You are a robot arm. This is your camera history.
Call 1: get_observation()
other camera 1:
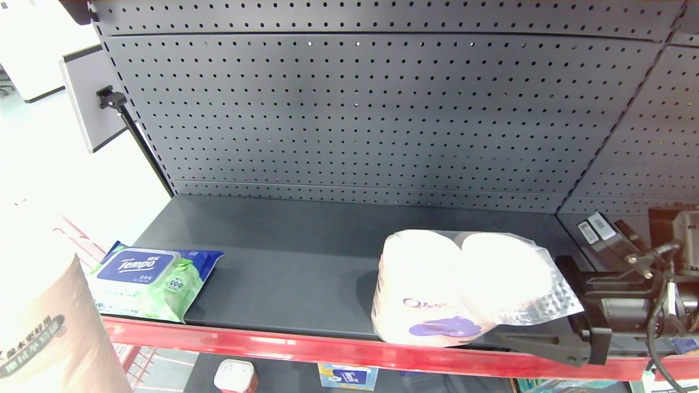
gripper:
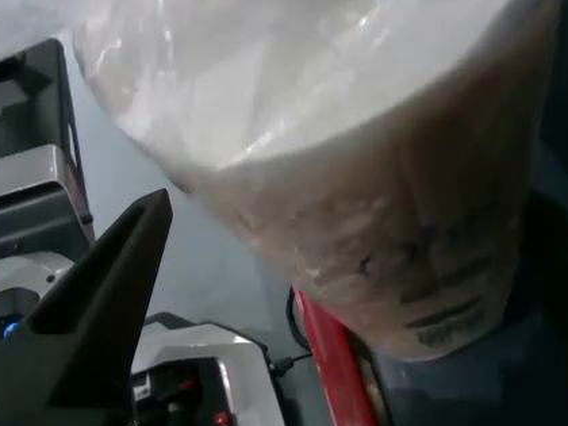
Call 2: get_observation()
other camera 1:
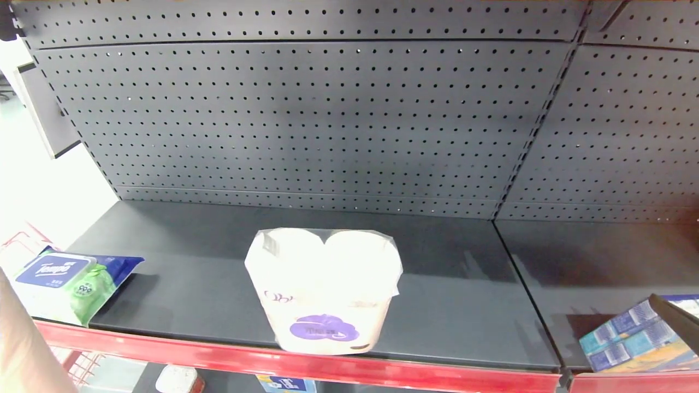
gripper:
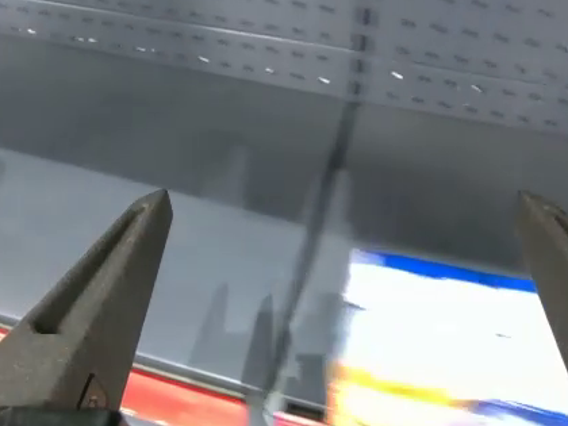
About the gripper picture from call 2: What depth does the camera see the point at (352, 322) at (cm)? Approx. 31.0 cm.
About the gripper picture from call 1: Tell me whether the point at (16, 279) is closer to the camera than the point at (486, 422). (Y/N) N.
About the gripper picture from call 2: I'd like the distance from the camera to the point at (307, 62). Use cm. Approx. 42.8 cm.
